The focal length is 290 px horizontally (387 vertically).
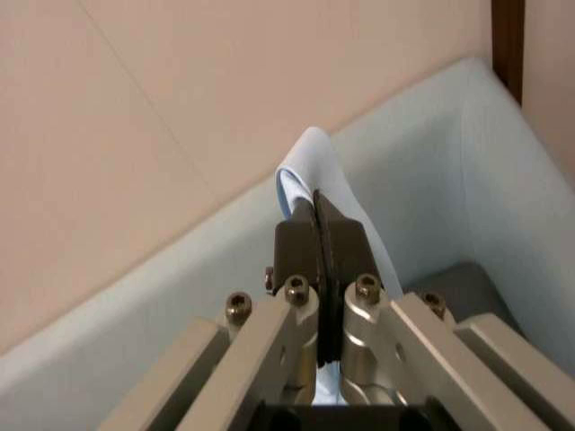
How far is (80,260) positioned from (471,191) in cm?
106.3

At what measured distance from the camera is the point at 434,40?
0.641 meters

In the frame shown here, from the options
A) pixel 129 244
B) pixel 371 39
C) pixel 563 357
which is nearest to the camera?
pixel 563 357

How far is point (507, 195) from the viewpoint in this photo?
1.690 feet

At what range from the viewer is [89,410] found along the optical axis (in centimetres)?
106.3

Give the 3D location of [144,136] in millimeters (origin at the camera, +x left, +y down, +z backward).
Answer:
(337, -145, -696)

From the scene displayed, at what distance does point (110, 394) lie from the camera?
3.354 ft

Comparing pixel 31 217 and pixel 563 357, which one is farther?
pixel 31 217

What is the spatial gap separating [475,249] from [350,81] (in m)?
0.419

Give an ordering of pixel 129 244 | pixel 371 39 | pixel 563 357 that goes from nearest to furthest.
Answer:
pixel 563 357
pixel 371 39
pixel 129 244

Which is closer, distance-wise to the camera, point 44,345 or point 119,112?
point 119,112

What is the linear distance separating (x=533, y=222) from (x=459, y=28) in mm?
353

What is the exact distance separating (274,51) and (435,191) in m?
0.445

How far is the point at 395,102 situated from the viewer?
683 millimetres

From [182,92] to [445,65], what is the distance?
60.5 cm

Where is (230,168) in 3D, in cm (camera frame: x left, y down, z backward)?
(14.2, -9.5, -76.5)

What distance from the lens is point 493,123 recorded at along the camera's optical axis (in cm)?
55.2

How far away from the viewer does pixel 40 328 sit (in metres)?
1.017

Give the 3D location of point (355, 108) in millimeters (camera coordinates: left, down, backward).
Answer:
(-173, -198, -707)

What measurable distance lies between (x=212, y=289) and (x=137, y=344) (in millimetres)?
310

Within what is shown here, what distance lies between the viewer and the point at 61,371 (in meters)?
0.935

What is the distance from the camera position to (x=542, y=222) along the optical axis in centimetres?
47.2

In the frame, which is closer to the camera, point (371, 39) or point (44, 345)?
point (371, 39)
